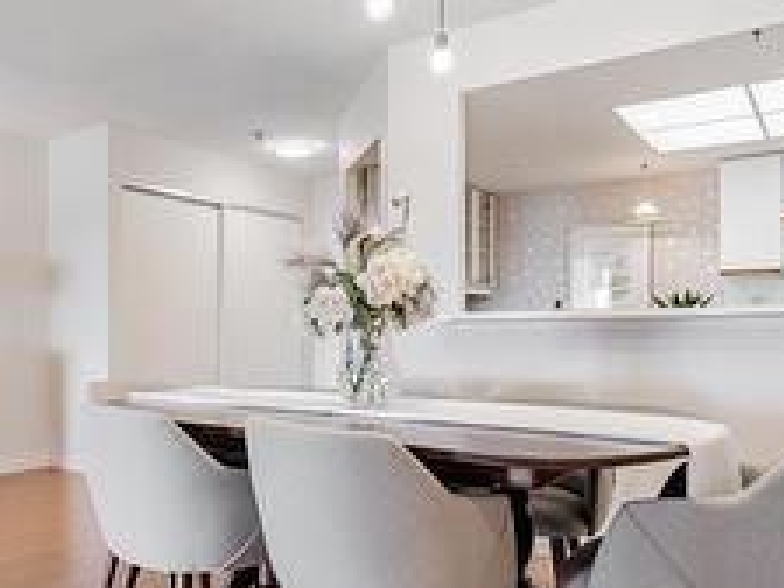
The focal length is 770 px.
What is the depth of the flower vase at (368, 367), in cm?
234.8
